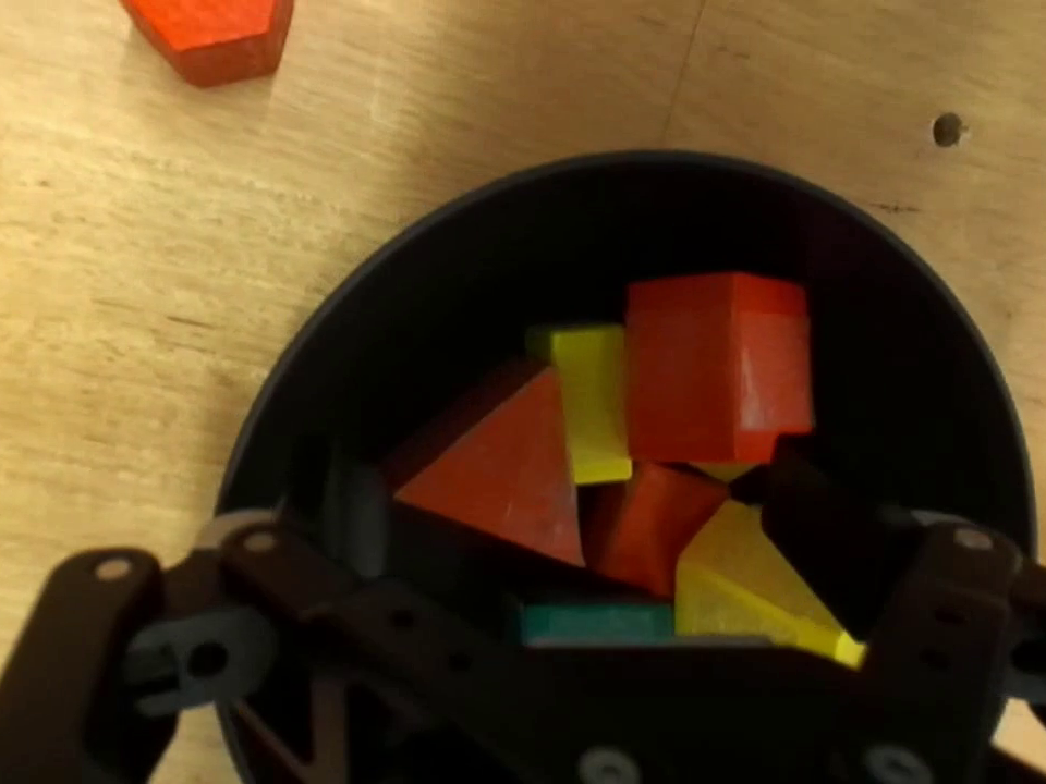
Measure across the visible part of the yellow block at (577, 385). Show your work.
Physical span ~ 3.8 cm
Endpoints: (574, 326), (583, 484)
Apparent span = sqrt((583 - 574)**2 + (484 - 326)**2) = 158 px
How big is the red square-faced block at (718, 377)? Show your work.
Physical span ~ 4.0 cm
Endpoints: (717, 274), (720, 462)
Apparent span = sqrt((720 - 717)**2 + (462 - 274)**2) = 188 px
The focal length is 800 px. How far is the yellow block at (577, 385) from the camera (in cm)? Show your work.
Depth = focal length * physical span / apparent span = 800 * 3.8 / 158 = 19.2 cm
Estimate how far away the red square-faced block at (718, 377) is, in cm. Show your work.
Depth = focal length * physical span / apparent span = 800 * 4.0 / 188 = 17.0 cm
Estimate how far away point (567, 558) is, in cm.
18.4
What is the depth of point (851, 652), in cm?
17.4
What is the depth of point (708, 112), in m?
0.217
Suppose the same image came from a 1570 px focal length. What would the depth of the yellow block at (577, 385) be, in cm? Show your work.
Depth = focal length * physical span / apparent span = 1570 * 3.8 / 158 = 37.8 cm
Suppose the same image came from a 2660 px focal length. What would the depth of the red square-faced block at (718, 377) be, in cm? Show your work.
Depth = focal length * physical span / apparent span = 2660 * 4.0 / 188 = 56.6 cm
